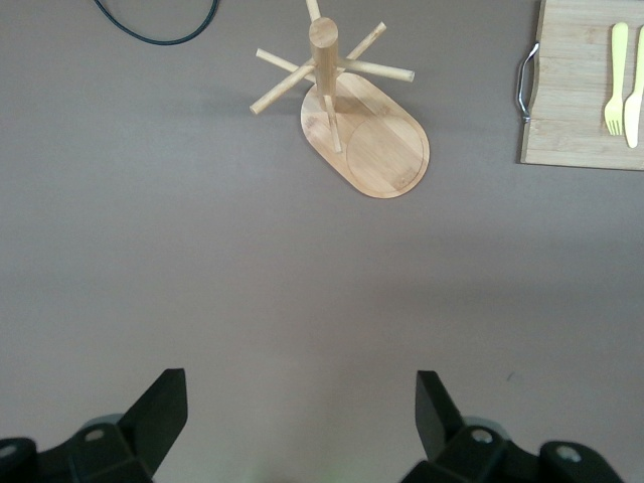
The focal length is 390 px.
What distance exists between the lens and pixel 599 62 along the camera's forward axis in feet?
1.888

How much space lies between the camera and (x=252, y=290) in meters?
0.648

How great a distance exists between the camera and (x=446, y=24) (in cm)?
58.5

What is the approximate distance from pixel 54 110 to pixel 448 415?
0.725m

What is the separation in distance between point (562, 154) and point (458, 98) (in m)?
0.183

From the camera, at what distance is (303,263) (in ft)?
2.103

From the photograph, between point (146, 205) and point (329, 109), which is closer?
point (329, 109)

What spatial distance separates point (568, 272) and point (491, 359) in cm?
19.2

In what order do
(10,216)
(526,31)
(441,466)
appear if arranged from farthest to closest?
(10,216) > (526,31) > (441,466)

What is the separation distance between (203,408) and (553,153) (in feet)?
2.341

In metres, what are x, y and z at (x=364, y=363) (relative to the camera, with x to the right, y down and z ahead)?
(0.067, 0.201, 0.665)

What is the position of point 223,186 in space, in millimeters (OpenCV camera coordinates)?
(-162, -95, 624)

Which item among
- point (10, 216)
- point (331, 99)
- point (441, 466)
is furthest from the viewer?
point (10, 216)

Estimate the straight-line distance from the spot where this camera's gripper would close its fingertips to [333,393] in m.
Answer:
0.546

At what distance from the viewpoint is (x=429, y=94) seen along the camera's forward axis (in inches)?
23.62

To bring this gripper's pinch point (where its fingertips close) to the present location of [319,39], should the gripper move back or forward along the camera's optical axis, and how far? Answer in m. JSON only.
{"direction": "forward", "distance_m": 0.144}

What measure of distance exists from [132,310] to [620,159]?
0.821 m

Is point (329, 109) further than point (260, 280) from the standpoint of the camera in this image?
No

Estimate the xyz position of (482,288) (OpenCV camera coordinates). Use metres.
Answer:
(0.260, 0.070, 0.644)

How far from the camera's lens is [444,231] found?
0.631 m

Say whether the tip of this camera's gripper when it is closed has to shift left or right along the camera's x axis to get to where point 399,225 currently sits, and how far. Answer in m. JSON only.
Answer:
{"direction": "right", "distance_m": 0.131}

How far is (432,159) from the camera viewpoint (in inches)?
24.19

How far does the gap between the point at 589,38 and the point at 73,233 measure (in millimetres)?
855

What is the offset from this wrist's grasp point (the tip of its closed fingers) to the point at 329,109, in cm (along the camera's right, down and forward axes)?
(1.6, -25.2, 37.8)

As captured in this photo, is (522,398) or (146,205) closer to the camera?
(146,205)

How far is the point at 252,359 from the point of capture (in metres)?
0.666

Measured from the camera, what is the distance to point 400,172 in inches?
23.99
